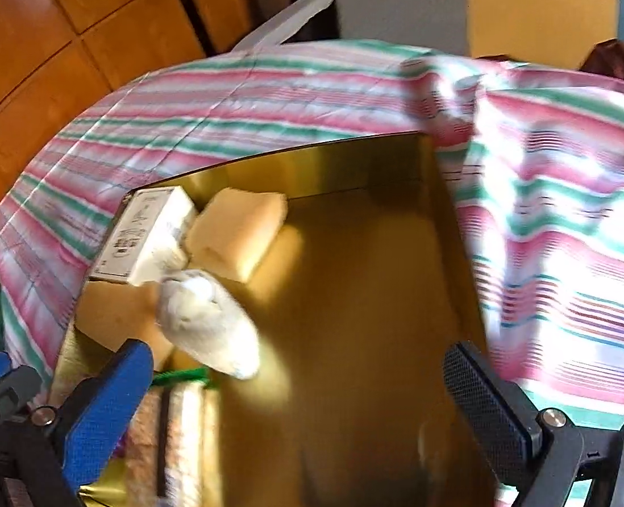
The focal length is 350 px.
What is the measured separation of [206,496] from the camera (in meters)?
0.174

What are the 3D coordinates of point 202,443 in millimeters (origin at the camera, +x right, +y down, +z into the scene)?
(-67, 119, 187)

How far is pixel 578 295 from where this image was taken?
183mm

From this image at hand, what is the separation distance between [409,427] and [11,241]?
1.997ft

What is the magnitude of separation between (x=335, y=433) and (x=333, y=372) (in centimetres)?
3.9

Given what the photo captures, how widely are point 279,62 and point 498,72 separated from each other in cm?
30.1

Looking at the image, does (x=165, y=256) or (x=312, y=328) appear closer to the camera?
(x=312, y=328)

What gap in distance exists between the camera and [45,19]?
52.5cm

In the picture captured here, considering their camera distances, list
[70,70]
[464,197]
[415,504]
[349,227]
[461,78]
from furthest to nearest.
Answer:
[70,70] → [461,78] → [349,227] → [464,197] → [415,504]

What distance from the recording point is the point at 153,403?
18.9cm

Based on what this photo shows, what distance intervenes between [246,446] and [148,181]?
0.317 metres

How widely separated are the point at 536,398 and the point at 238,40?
134.4cm

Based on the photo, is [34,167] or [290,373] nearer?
[290,373]

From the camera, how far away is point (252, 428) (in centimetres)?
19.7

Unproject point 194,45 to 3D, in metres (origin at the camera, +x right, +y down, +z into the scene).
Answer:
(-0.392, -0.696, 0.977)

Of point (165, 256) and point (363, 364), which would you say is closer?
point (363, 364)

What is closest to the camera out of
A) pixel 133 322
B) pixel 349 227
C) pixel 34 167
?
pixel 133 322

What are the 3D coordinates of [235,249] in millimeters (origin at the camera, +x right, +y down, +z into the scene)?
(-53, -3, 241)

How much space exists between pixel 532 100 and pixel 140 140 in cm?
51.2

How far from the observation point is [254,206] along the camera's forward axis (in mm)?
257

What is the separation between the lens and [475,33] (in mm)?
657

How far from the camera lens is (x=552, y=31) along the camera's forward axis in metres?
0.540

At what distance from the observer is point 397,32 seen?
0.765 metres
